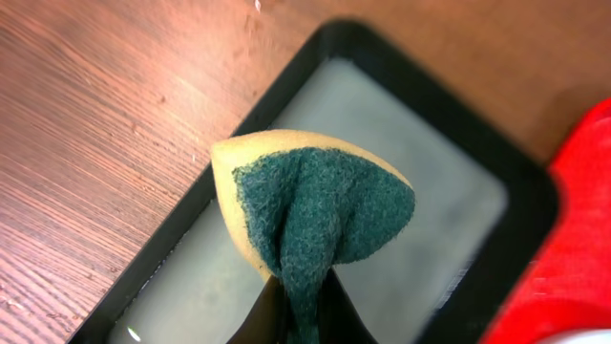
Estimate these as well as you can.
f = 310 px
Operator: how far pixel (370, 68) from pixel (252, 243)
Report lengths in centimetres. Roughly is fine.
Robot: 17 cm.
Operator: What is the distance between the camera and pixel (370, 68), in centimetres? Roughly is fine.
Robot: 21 cm.
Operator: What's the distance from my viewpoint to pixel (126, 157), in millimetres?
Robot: 207 mm.
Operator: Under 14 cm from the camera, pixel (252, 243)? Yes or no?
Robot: Yes.
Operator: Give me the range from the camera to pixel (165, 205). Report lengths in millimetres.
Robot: 207 mm.
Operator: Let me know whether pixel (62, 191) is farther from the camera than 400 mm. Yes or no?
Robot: No.
